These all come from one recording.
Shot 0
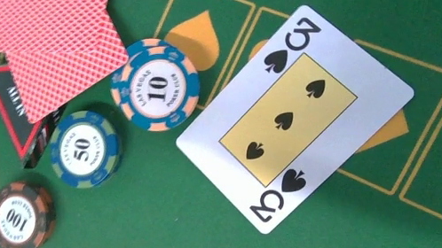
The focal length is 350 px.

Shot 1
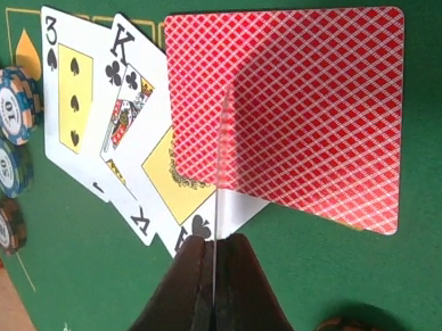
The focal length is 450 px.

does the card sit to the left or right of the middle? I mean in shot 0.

right

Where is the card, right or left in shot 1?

right

